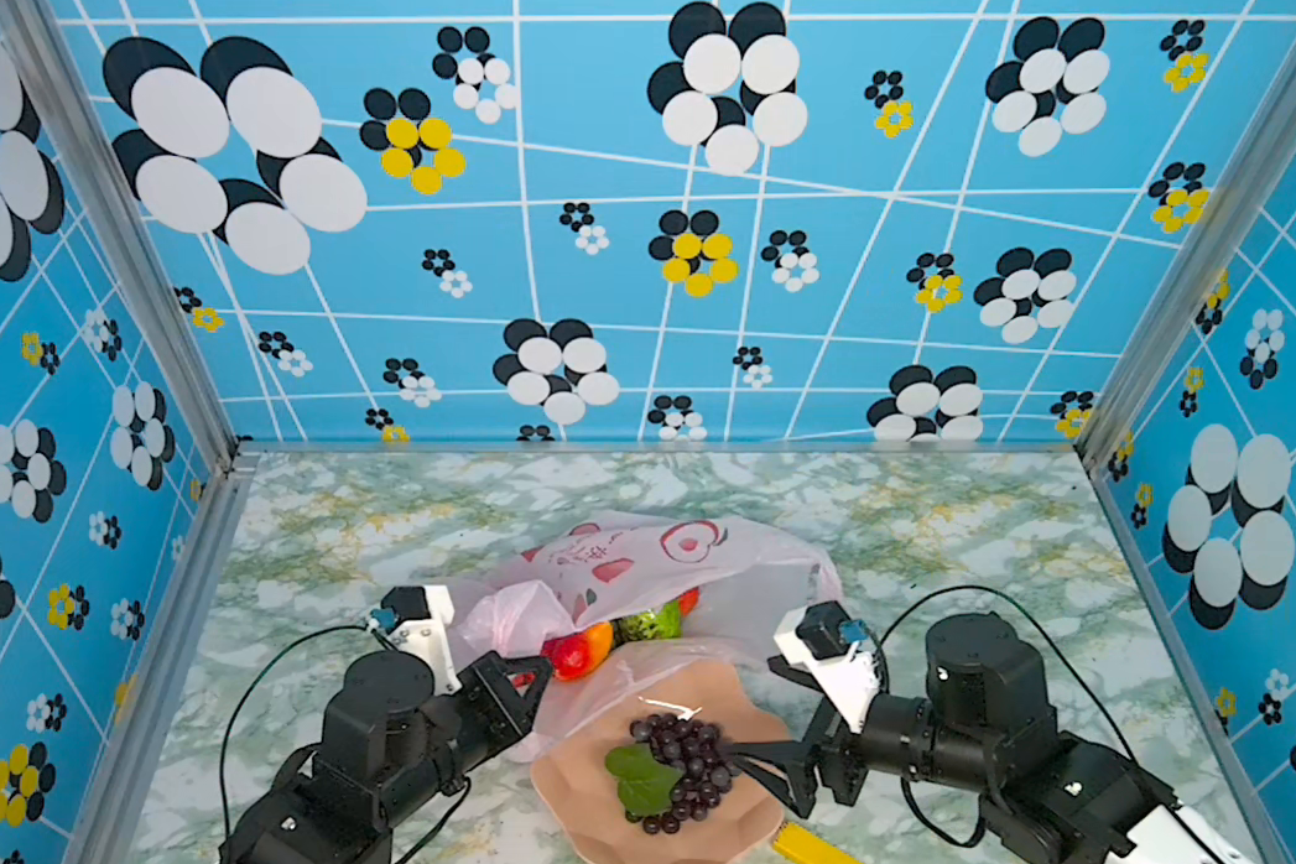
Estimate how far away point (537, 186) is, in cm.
99.4
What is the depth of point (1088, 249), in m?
1.040
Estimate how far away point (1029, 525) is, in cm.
114.4
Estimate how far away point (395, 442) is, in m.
1.278
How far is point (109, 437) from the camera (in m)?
1.014
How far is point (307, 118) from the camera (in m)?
0.922
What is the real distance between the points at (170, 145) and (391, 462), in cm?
44.4
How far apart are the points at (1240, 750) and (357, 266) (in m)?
1.122
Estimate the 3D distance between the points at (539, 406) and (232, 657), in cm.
49.4
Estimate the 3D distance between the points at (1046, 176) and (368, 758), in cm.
90.4
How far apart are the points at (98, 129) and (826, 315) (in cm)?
82.0
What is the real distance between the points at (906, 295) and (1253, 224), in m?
0.351
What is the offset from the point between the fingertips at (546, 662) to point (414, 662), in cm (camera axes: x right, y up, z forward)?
-7.6, 2.4, -16.6
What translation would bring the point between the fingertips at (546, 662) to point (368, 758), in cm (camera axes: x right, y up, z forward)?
-9.6, -2.7, -20.7
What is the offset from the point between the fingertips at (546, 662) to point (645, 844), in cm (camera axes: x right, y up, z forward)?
8.8, -18.9, 10.6
